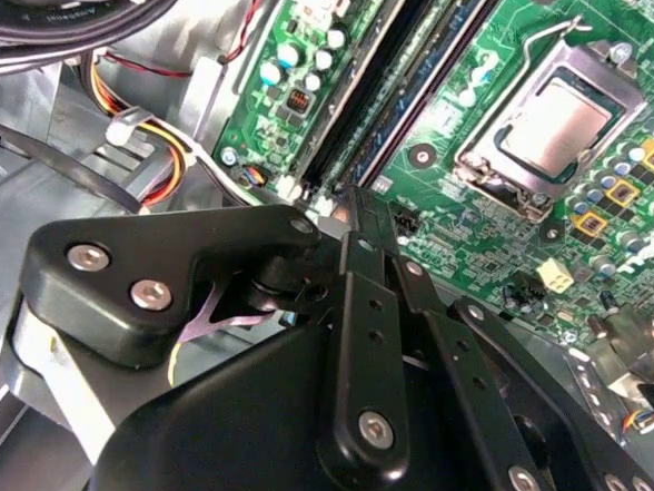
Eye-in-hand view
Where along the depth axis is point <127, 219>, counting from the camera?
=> 8.8 cm
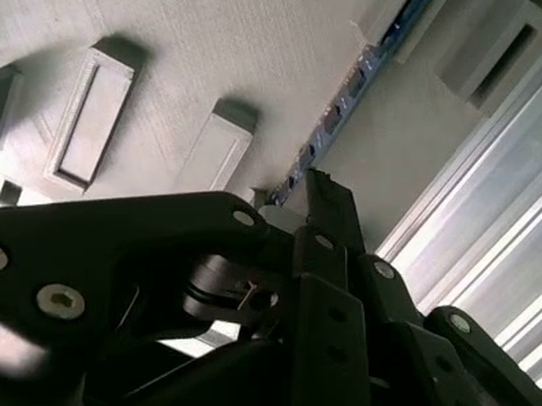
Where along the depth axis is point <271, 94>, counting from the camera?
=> 20.6 cm
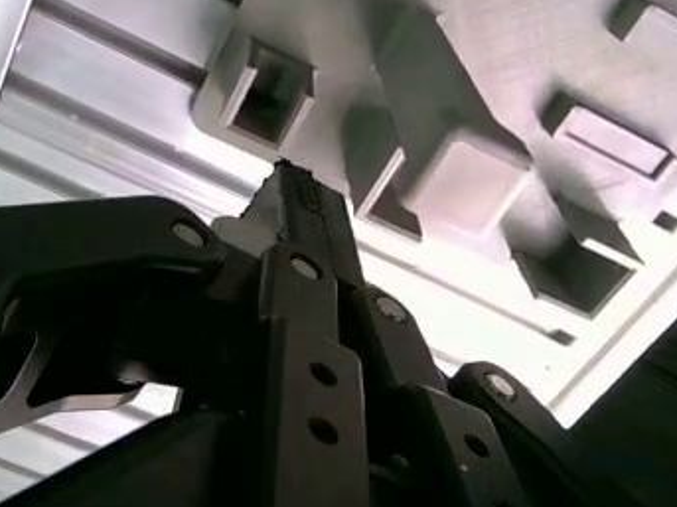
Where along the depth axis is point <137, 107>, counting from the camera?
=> 34.9 cm
